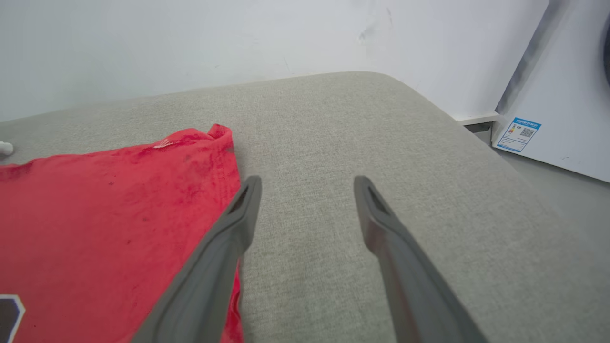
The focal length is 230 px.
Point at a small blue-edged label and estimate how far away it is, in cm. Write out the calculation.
Pixel: (519, 133)
Opposite edges: (507, 150), (528, 120)
Apparent size = √((528 − 507)² + (150 − 120)²) = 37 px
Physical size ≈ 10.8 cm
Distance = focal length × physical size ÷ apparent size = 230 × 10.8 ÷ 37 = 67.1 cm
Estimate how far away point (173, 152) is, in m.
0.222
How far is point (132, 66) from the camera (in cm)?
49.4
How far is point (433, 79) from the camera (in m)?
0.658
